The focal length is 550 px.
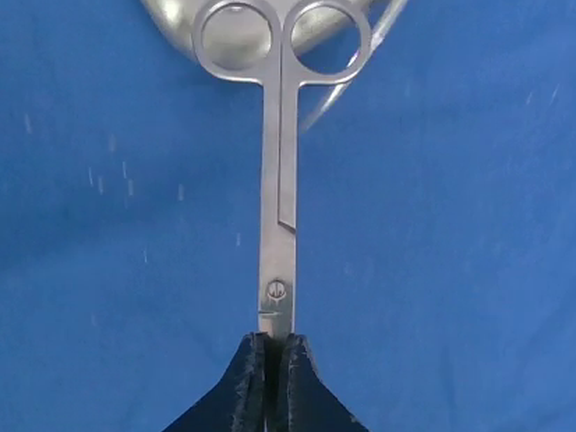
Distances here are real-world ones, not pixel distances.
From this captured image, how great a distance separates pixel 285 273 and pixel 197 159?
7.6 centimetres

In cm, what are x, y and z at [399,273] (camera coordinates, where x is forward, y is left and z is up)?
(24.5, -5.1, -2.6)

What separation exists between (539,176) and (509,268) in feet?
0.152

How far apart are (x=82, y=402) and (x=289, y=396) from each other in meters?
0.154

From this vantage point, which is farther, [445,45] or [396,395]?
[396,395]

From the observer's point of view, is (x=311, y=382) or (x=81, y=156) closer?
(x=311, y=382)

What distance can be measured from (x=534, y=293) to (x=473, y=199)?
0.064 m

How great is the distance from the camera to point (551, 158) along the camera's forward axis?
25.4cm

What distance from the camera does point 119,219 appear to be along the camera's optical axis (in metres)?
0.203

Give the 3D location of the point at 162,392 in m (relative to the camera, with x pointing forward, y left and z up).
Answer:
(0.227, 0.053, -0.074)

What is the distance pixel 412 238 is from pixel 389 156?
4.0 cm

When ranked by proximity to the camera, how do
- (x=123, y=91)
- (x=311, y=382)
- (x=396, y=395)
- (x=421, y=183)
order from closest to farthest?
1. (x=311, y=382)
2. (x=123, y=91)
3. (x=421, y=183)
4. (x=396, y=395)

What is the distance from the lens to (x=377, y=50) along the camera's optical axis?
0.216 meters

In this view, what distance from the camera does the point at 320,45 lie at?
8.14 inches

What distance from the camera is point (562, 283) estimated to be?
271 mm

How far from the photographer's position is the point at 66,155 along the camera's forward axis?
0.192 meters

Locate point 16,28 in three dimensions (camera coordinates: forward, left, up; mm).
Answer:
(178, 86, 59)

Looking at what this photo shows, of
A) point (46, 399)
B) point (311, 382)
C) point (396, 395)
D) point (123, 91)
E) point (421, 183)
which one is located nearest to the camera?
point (311, 382)

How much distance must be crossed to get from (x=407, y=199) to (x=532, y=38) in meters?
0.088

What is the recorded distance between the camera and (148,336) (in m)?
0.218

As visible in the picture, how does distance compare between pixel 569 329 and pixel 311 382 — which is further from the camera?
pixel 569 329

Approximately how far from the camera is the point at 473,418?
271 mm

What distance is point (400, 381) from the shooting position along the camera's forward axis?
25.7 cm
